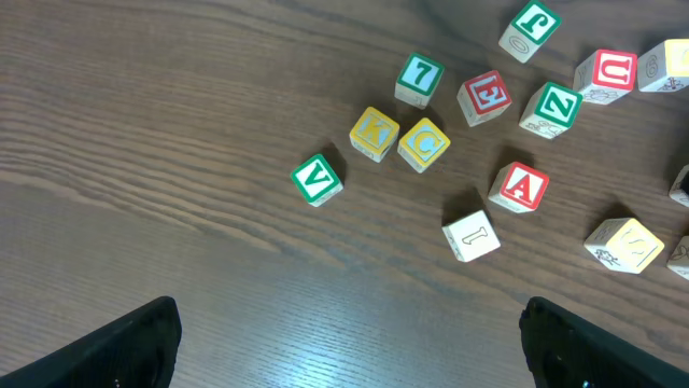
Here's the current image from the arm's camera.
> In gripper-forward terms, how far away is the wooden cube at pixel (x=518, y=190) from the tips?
6.6 inches
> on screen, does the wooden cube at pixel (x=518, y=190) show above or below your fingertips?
above
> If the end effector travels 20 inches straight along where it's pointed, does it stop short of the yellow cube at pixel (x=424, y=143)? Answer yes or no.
no
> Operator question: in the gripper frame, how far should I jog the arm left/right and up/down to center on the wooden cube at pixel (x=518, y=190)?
5.1 inches right and 1.6 inches down
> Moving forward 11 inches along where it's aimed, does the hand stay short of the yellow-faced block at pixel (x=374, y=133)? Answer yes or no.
no
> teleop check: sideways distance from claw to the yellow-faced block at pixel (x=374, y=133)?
0.8 inches right
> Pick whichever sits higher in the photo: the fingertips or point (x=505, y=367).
the fingertips
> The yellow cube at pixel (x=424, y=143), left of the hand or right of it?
right
